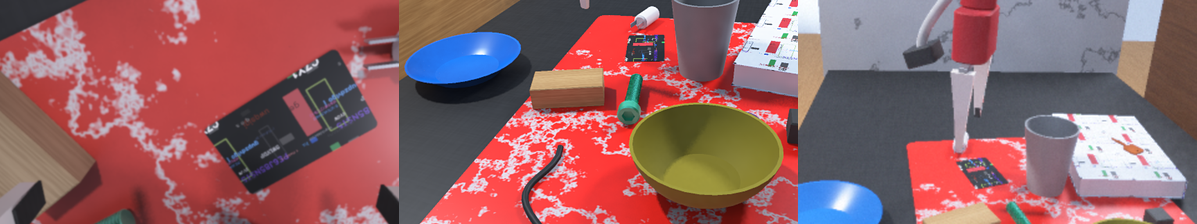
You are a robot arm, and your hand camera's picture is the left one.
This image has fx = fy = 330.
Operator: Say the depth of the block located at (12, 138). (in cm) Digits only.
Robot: 17.2
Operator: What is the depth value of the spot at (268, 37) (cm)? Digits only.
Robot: 17.2
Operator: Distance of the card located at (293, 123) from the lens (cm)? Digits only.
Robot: 18.7
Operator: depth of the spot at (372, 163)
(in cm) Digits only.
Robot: 19.4
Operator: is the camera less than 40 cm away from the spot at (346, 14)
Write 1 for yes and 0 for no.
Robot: 1
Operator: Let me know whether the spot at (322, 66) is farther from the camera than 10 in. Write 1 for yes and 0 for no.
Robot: 0
